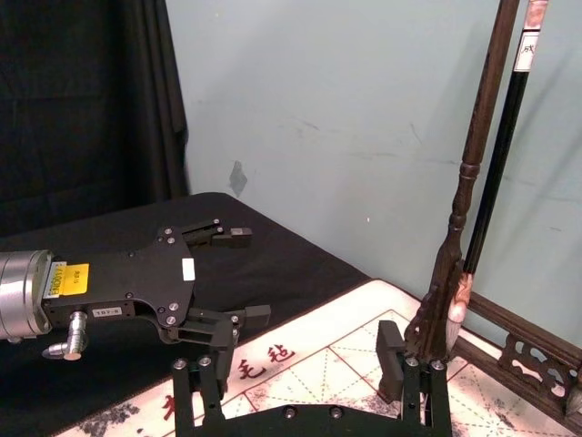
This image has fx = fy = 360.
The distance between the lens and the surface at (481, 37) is 32 cm.
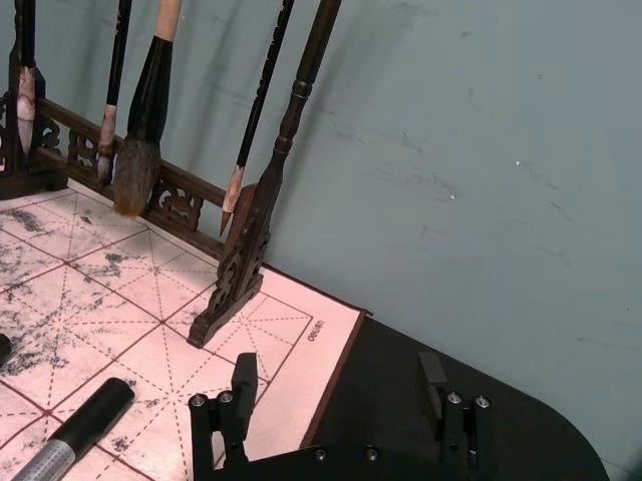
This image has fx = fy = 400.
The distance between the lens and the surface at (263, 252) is 35 cm.
